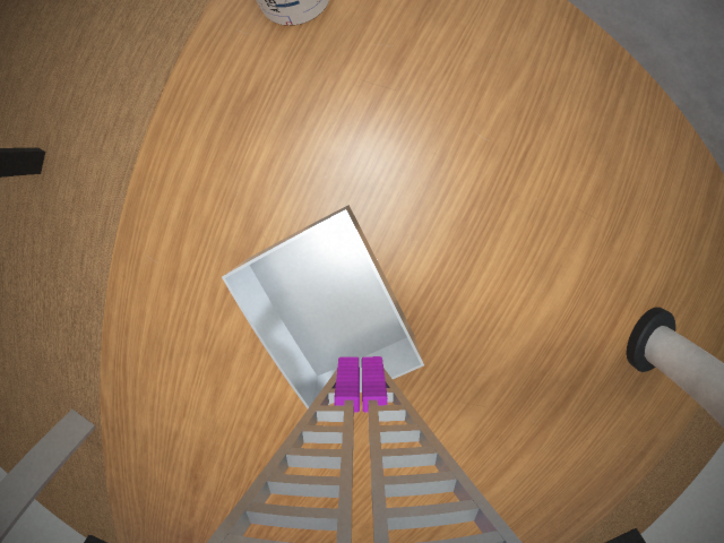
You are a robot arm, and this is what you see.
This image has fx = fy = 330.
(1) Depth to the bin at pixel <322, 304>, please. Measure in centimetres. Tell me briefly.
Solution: Close to 30.9 centimeters.
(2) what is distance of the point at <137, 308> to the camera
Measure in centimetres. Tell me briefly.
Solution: 31.4 centimeters.
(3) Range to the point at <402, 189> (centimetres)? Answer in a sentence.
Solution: The depth is 28.5 centimeters.
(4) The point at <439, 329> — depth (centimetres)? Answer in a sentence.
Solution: I'd say 32.0 centimeters.
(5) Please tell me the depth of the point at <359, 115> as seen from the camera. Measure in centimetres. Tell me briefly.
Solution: 26.8 centimeters from the camera.
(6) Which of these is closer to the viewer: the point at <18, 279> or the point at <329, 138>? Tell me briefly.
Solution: The point at <329, 138>, it seems.
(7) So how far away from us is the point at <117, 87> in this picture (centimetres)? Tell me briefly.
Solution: Around 95.5 centimeters.
